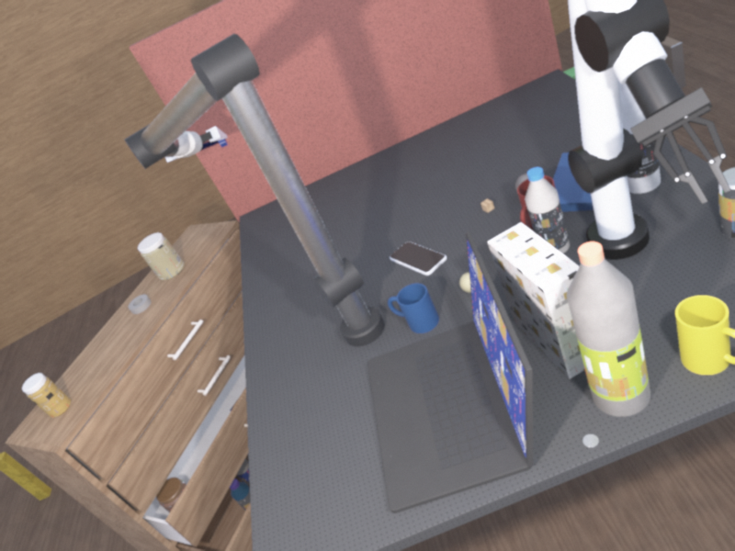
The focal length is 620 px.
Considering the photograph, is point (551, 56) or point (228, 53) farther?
point (551, 56)

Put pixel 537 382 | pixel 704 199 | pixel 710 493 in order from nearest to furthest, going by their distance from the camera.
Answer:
pixel 704 199
pixel 537 382
pixel 710 493

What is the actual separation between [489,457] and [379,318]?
0.42m

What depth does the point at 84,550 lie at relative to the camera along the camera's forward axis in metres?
2.31

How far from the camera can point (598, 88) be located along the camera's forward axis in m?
1.00

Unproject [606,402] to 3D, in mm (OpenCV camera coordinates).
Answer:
(373, 198, 960)

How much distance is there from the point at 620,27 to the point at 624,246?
468mm

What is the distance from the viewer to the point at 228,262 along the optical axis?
1.95m

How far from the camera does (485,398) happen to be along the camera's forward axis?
1.08 m

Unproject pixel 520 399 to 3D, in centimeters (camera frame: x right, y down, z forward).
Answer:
(22.4, 18.1, 90.3)

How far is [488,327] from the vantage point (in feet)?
3.48

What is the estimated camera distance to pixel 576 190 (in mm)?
1401

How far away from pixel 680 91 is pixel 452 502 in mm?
694

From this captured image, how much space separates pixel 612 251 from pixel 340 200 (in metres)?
0.86

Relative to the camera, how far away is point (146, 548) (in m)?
1.84

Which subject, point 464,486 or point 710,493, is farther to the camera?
point 710,493

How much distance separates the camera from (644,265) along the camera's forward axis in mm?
1185
